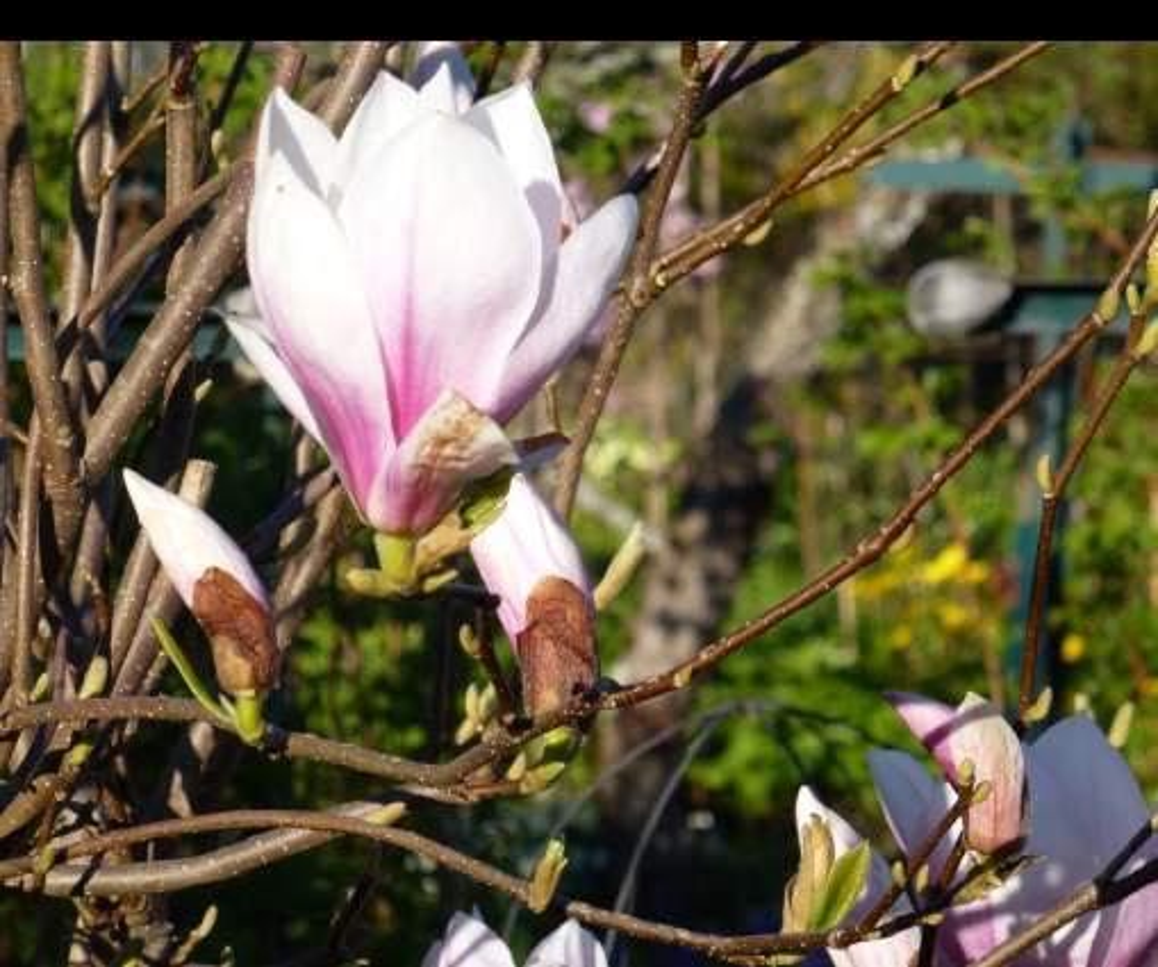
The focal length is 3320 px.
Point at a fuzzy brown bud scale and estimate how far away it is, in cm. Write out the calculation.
Location: (556, 645)
Opposite edges: (549, 711), (563, 579)
Size in pixels = √((563 - 549)² + (711 - 579)²) = 133 px
True size ≈ 2.7 cm
Distance = focal length · true size / size in pixels = 3320 · 2.7 / 133 = 67.4 cm
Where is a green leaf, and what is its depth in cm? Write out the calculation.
Location: (189, 672)
Opposite edges: (153, 620), (230, 726)
Size in pixels = √((230 - 153)² + (726 - 620)²) = 131 px
True size ≈ 2.6 cm
Distance = focal length · true size / size in pixels = 3320 · 2.6 / 131 = 65.9 cm
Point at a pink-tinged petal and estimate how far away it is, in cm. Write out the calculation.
Location: (321, 324)
Opposite edges: (276, 155), (362, 506)
Size in pixels = √((362 - 276)² + (506 - 155)²) = 361 px
True size ≈ 6.8 cm
Distance = focal length · true size / size in pixels = 3320 · 6.8 / 361 = 62.5 cm
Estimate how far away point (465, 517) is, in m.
0.647
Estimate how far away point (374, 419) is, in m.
0.631
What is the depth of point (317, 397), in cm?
63.3
